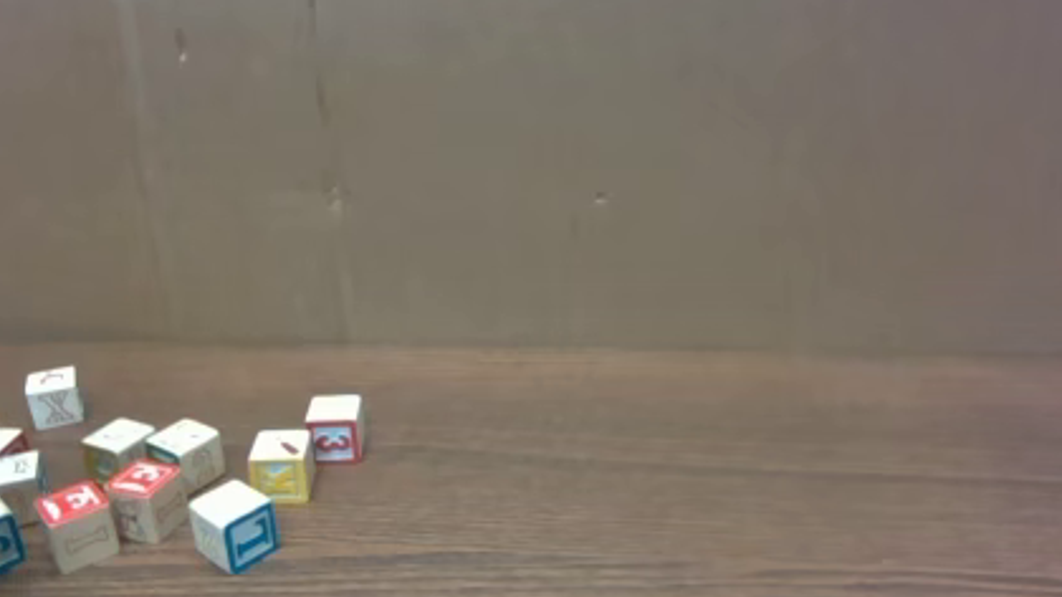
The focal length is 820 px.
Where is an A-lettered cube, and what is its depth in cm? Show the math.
Pixel: (281, 446)
Endpoints: (281, 431), (281, 502)
Apparent size = 502 - 431 = 71 px
Actual size ~ 3.9 cm
Depth = focal length * actual size / apparent size = 820 * 3.9 / 71 = 45.0 cm
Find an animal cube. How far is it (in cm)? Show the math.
Pixel: (231, 512)
Endpoints: (199, 546), (272, 506)
Apparent size = sqrt((272 - 199)**2 + (546 - 506)**2) = 83 px
Actual size ~ 4.1 cm
Depth = focal length * actual size / apparent size = 820 * 4.1 / 83 = 40.5 cm
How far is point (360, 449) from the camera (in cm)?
48.9
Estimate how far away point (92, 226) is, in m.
0.643
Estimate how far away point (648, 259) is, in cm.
58.6
